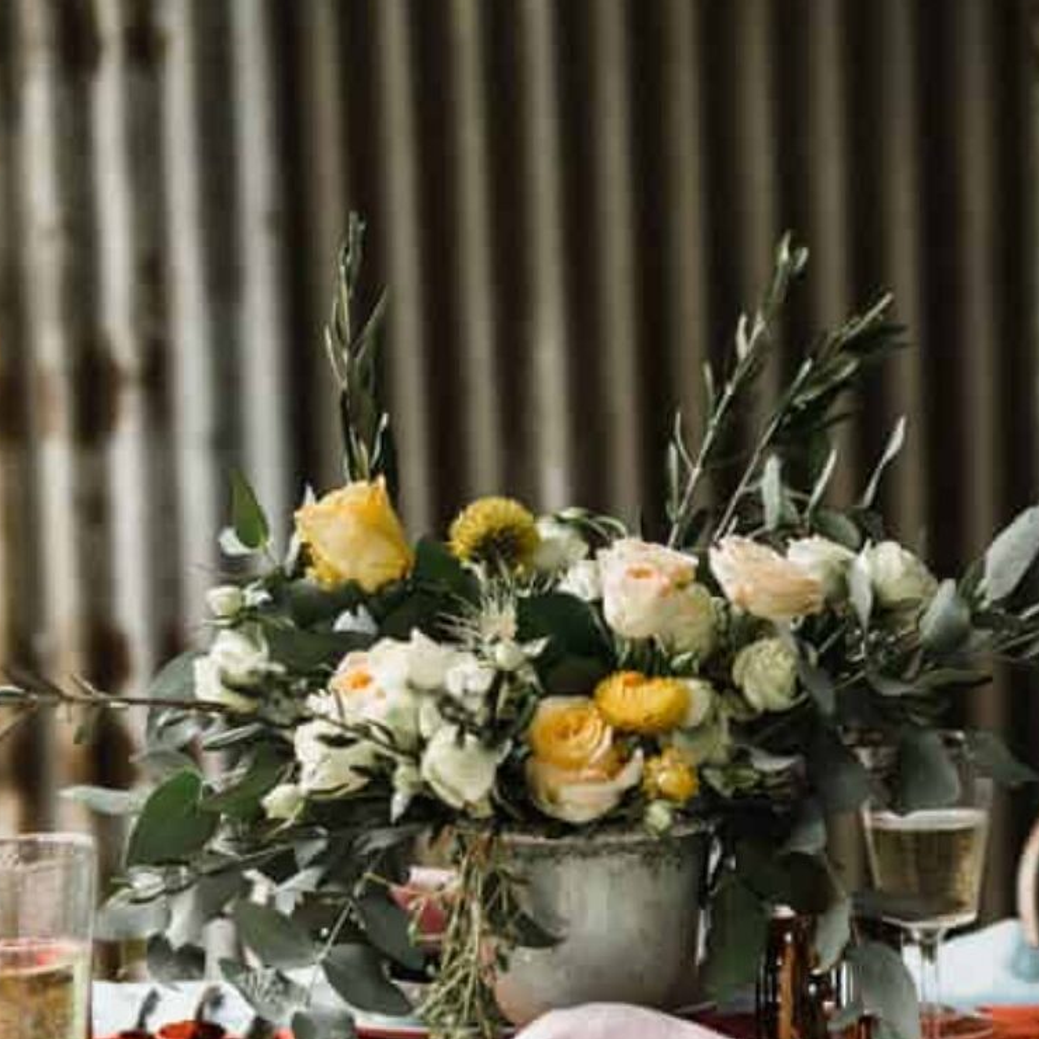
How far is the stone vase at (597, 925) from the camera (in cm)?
140.0
